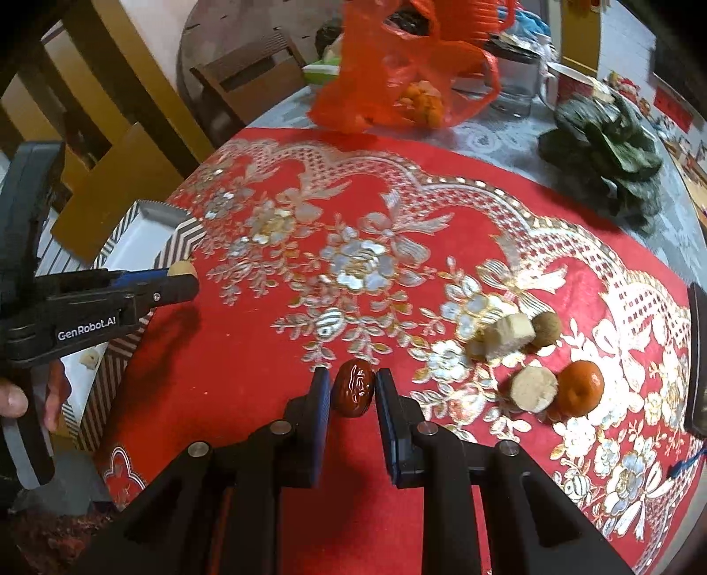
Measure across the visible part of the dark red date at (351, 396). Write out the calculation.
True size ≈ 2.7 cm
Endpoints: (346, 417), (361, 359)
Size in the image = √((361 - 346)² + (417 - 359)²) = 60 px
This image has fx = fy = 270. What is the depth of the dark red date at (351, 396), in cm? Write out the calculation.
Depth = focal length · true size / size in the image = 270 · 2.7 / 60 = 12.2 cm
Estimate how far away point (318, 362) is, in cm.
18.2
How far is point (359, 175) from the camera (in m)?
0.255
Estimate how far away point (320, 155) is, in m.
0.286
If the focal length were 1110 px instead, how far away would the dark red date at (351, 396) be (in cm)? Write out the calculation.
Depth = focal length · true size / size in the image = 1110 · 2.7 / 60 = 50.0 cm
